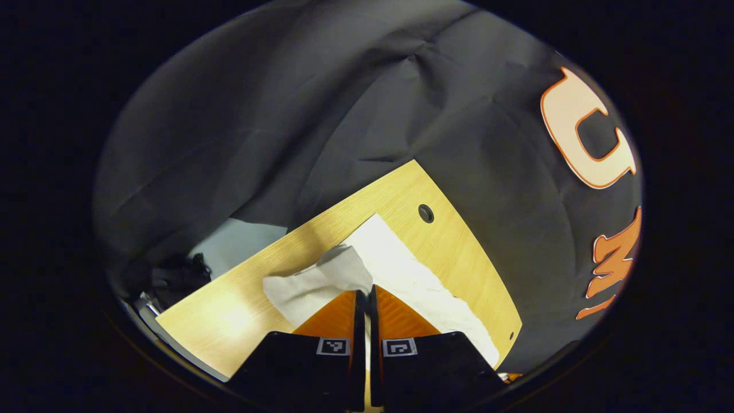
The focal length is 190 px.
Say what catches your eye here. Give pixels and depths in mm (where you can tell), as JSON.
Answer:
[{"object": "black cloth wall", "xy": [298, 115]}, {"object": "wooden table", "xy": [252, 275], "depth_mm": 187}]

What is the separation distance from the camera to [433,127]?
40.6 cm

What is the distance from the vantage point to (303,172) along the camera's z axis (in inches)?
18.98

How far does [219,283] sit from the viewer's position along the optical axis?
0.157 metres

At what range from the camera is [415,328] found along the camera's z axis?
7.3 cm

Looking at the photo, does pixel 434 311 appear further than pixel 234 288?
Yes

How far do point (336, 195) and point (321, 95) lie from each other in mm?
302

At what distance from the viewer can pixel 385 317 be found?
0.088 m

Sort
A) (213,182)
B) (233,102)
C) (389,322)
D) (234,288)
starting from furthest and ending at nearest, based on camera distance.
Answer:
(213,182) > (233,102) > (234,288) > (389,322)

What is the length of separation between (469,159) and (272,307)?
549 mm

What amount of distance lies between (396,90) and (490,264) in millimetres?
651

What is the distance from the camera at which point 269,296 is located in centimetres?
18.3

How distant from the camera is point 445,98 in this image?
33.1 cm

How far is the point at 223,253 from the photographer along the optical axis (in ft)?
2.056

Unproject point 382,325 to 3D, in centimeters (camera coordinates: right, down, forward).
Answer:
(0.9, 7.0, 7.9)

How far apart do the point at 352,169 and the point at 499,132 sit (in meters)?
0.400

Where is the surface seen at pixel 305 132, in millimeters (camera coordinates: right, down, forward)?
(-145, -210, 394)

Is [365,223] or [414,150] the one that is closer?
[365,223]
